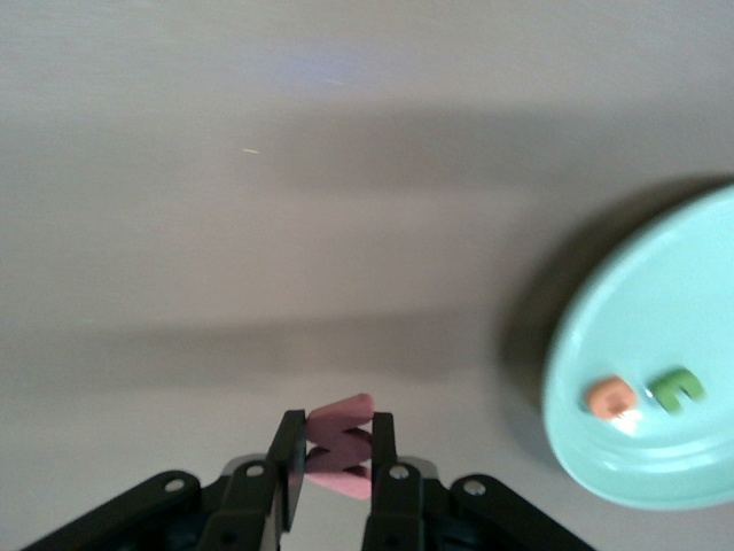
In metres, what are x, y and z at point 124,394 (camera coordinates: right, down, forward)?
(-0.126, 0.060, 0.227)

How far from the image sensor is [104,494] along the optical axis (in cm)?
25.4

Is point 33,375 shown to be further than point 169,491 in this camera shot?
Yes

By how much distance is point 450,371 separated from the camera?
23.9 centimetres

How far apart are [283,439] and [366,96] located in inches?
5.22

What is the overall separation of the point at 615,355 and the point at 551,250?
75mm

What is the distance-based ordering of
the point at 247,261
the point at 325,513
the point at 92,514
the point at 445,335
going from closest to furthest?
the point at 92,514
the point at 247,261
the point at 445,335
the point at 325,513

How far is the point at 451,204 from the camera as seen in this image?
7.92 inches

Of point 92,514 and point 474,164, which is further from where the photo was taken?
point 474,164

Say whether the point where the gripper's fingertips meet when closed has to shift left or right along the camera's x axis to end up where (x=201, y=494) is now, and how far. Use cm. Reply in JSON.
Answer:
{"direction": "left", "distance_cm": 3.2}

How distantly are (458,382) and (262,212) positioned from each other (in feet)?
0.45

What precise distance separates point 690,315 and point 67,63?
1.013 feet

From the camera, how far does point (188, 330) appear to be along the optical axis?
21.5 cm

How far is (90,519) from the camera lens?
99mm

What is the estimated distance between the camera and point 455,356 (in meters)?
0.24

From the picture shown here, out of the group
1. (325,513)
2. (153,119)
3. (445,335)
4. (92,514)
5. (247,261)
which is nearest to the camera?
(92,514)

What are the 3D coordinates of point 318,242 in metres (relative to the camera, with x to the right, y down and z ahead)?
(-0.024, -0.016, 0.203)

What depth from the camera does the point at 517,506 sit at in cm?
10.2

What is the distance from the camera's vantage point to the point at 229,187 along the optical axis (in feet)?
0.62

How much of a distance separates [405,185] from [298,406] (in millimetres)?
131

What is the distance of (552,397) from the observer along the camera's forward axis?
217mm

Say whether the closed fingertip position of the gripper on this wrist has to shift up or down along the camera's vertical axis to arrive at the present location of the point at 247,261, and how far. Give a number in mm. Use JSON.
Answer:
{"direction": "up", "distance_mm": 67}

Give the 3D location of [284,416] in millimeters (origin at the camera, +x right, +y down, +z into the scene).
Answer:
(-29, 48, 152)

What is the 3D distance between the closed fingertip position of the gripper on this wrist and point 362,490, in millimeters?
21

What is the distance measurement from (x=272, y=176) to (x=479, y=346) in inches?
5.32

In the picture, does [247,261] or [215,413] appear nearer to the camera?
[247,261]

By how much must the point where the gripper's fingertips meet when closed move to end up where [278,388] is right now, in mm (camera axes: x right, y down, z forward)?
(-38, -1, 70)
